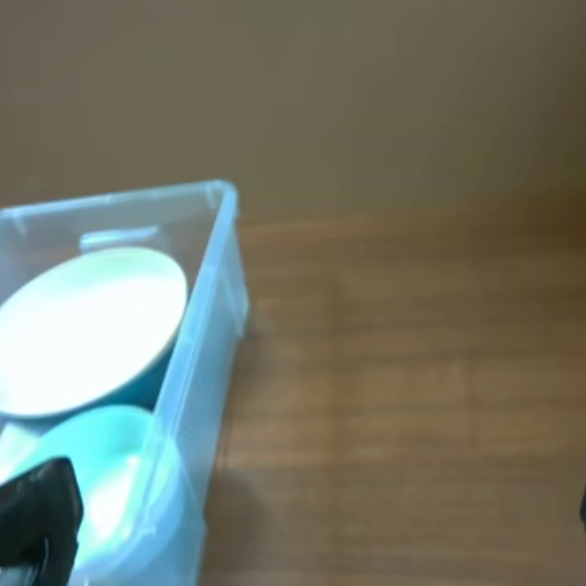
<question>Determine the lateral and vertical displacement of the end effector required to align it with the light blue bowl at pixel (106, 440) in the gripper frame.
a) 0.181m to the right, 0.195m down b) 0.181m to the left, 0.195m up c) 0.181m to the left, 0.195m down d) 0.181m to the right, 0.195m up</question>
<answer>c</answer>
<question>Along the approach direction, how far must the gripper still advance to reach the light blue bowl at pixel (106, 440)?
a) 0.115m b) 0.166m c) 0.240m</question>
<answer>c</answer>
